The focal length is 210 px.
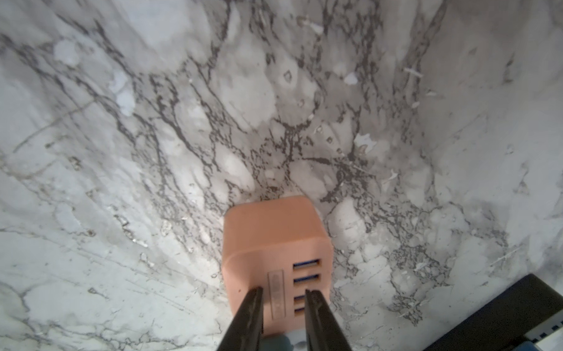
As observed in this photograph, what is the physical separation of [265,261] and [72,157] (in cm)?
8.7

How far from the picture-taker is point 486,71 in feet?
0.340

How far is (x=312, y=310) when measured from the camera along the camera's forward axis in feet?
0.258

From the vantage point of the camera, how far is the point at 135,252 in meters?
0.109

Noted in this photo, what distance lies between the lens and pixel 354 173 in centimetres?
11.4

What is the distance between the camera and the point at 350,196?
0.394 feet

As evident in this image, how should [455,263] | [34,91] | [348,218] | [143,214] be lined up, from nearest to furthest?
1. [34,91]
2. [143,214]
3. [348,218]
4. [455,263]

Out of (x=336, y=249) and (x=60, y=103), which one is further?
(x=336, y=249)

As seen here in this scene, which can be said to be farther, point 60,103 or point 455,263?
point 455,263

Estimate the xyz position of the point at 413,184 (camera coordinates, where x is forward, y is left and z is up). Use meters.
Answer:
(0.126, -0.079, -0.005)

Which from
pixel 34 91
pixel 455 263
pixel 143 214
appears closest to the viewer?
pixel 34 91

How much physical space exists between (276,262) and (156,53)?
0.287 feet

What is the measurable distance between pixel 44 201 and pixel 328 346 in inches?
4.91

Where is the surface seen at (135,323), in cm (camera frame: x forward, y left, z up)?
(13.0, 9.3, -8.8)

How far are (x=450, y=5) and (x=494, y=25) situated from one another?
26 mm

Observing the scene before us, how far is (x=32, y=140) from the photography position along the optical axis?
0.079 meters

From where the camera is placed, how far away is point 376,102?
9.9 cm

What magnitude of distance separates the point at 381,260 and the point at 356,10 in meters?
0.144

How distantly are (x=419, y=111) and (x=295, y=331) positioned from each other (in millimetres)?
126

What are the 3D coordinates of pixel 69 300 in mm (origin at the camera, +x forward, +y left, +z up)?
(113, 117, -65)

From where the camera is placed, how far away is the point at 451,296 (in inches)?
7.72

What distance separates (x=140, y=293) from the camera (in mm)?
121

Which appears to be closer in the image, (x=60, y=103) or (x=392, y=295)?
(x=60, y=103)
